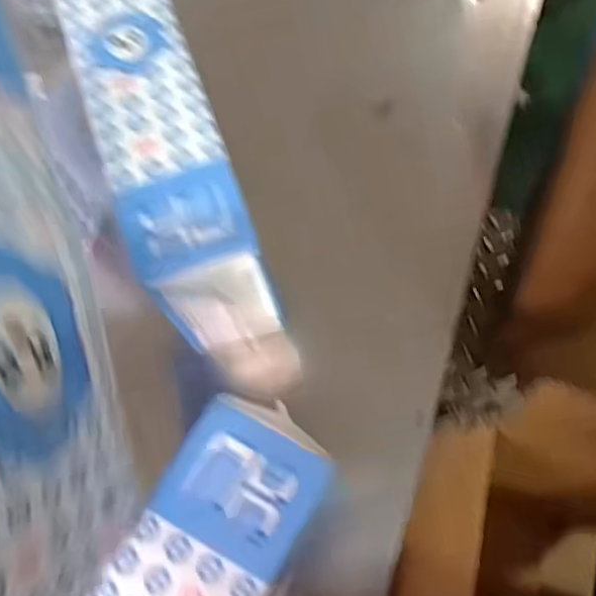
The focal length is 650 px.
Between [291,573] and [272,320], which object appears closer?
[291,573]

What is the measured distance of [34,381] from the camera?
0.939 feet

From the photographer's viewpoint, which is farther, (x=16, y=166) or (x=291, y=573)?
(x=291, y=573)

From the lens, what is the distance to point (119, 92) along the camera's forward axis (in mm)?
504

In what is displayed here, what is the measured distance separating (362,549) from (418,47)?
1.961 ft

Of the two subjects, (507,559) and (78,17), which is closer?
(78,17)

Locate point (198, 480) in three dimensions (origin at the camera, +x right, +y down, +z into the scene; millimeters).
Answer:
(-58, 109, 392)

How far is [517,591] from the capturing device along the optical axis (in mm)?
764

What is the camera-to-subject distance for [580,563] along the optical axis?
29.81 inches

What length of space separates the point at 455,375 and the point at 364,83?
397 millimetres

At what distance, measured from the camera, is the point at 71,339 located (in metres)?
0.322

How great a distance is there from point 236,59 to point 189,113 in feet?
1.207

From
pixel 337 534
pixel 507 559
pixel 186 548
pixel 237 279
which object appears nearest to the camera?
pixel 186 548

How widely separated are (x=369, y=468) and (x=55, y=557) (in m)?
0.319

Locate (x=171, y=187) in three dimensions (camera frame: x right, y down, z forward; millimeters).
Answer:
(-88, -78, 471)

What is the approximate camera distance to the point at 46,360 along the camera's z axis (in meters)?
0.298

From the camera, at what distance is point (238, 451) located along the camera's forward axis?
39.7 cm

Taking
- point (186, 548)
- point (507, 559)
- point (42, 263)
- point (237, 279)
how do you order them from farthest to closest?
point (507, 559) > point (237, 279) > point (186, 548) > point (42, 263)

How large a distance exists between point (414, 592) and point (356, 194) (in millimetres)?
516

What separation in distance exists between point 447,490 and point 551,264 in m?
0.235

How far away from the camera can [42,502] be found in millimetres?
277

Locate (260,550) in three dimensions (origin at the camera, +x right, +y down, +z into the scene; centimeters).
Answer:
(-2.1, 14.7, 37.9)

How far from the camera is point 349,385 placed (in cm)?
61.0
